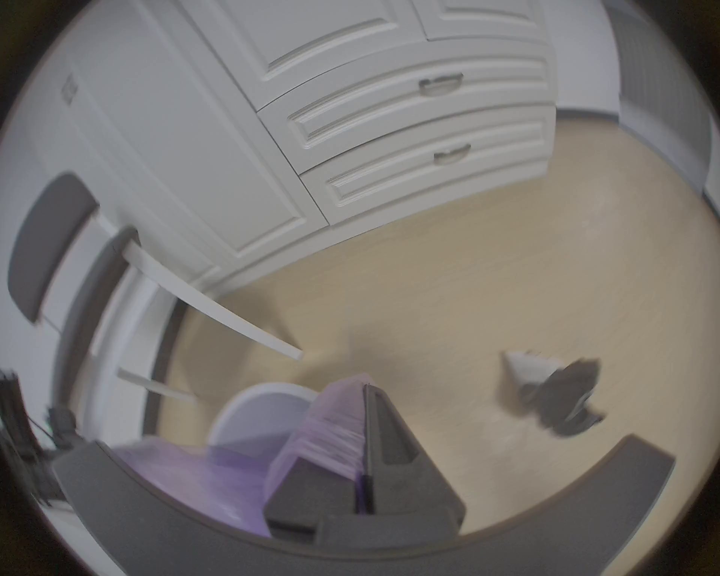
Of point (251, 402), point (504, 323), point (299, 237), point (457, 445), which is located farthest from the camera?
point (299, 237)

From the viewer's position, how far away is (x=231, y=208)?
1.539 ft

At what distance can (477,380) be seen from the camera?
29.8 centimetres

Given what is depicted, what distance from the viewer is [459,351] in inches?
13.34

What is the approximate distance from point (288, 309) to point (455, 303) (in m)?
0.461

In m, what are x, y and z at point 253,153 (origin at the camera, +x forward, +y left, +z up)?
(0.369, 0.253, 0.320)

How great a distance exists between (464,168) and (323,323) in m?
0.583

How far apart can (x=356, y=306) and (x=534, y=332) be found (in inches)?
15.62

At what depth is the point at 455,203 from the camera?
54.4 cm

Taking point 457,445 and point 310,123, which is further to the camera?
point 310,123

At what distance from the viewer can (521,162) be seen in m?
0.434

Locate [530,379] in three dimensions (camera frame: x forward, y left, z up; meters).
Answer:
(0.221, -0.263, -0.140)

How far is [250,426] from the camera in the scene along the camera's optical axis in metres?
0.185

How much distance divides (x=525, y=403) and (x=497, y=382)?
0.062 m

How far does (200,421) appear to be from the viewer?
45.4cm

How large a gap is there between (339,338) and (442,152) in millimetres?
544

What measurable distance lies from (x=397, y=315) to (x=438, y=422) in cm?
23.3

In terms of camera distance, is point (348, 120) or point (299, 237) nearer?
point (348, 120)

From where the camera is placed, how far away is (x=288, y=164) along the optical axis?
0.409 meters

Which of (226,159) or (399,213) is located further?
(399,213)

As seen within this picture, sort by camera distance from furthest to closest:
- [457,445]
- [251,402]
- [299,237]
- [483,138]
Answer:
1. [299,237]
2. [483,138]
3. [457,445]
4. [251,402]

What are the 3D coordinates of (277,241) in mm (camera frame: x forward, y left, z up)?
(595, 268, 152)

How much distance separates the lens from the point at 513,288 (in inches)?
13.87
